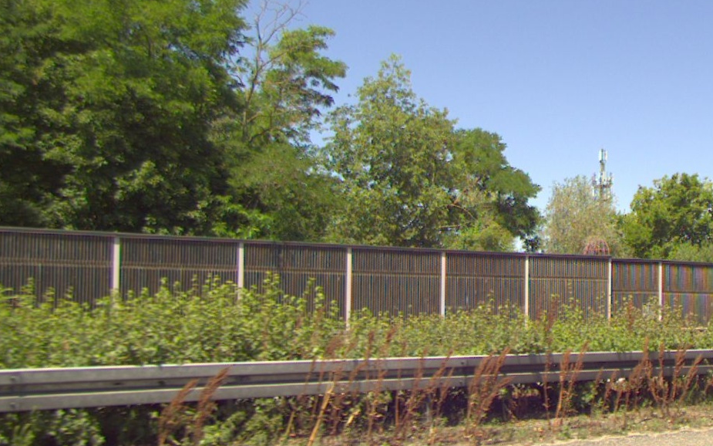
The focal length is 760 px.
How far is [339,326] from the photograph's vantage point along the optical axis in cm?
778

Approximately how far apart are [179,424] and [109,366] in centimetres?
71

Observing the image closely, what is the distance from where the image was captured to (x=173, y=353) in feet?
22.4

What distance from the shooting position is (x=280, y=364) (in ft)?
22.6

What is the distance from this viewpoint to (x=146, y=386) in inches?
259

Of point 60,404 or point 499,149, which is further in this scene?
point 499,149

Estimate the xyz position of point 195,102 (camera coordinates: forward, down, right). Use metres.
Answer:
(32.90, -4.60, -6.27)

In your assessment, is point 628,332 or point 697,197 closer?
point 628,332

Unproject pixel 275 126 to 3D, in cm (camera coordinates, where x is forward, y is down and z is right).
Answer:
(3595, -414, -345)

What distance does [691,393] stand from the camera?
29.2 feet

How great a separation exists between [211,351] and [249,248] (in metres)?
21.5

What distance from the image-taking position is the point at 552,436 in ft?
22.6

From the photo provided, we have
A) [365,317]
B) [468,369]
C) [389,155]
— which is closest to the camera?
[468,369]

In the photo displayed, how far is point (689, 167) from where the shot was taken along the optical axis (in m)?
43.7

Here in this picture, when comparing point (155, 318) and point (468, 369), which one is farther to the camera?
point (468, 369)

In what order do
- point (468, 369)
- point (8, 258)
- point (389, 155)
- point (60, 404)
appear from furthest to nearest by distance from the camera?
point (389, 155)
point (8, 258)
point (468, 369)
point (60, 404)

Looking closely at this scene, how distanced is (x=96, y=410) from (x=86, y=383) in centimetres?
36

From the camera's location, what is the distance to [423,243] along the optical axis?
30699 mm

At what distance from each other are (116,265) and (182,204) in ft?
13.0

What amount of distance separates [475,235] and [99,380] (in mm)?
27092

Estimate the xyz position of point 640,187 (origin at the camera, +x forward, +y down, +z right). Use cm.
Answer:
(4906, -240, 1906)

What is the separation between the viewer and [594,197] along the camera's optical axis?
38668 mm

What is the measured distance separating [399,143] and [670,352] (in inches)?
1012
